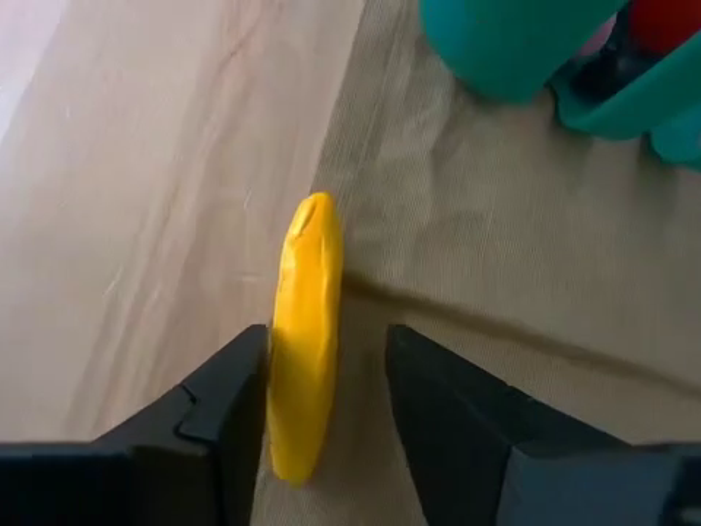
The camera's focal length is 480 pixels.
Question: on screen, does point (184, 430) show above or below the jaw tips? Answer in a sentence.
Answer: Point (184, 430) appears below the jaw tips in the 2D image.

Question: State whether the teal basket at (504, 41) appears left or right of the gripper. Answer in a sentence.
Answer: To grasp the teal basket at (504, 41), the jaws have to slide right.

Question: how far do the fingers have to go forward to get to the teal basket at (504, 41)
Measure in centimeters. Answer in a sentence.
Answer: The axial distance from the jaws to the teal basket at (504, 41) is 2.2 cm.

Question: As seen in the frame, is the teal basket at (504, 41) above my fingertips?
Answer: Yes.

